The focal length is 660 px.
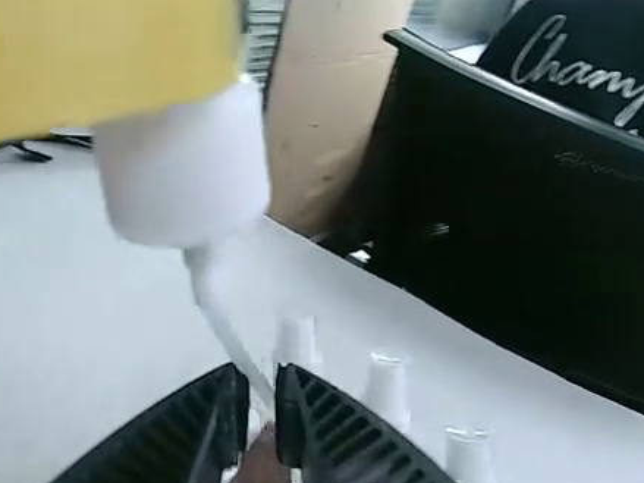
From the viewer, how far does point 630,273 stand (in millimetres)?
558

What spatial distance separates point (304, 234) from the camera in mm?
1527

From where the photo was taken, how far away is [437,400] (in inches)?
19.13

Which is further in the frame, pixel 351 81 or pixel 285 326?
pixel 351 81

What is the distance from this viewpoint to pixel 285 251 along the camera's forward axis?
628 millimetres

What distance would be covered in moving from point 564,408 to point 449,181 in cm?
23.2

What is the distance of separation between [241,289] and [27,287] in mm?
166

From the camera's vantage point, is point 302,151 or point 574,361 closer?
point 574,361

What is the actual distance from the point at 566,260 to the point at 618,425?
146mm

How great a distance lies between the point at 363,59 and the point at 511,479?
3.633ft

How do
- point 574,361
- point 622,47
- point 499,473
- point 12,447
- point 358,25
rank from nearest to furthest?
point 12,447, point 499,473, point 574,361, point 622,47, point 358,25

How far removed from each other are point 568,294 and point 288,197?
85.1 cm

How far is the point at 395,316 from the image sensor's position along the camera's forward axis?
572 mm

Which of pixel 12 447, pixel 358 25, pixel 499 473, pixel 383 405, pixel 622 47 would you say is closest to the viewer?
pixel 383 405

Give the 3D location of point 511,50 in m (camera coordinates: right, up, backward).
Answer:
(0.261, 0.263, -0.942)

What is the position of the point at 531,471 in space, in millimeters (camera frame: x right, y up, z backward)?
(140, -154, -442)

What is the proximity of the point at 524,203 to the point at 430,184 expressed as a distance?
0.105 meters

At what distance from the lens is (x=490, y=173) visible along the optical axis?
1.931 ft

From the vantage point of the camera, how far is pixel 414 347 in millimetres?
537

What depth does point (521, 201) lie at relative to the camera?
1.902 feet

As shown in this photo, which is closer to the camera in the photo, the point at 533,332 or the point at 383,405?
the point at 383,405

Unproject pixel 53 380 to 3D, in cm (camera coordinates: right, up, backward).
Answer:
(-17.0, -8.8, -41.0)

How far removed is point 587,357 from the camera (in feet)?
2.066
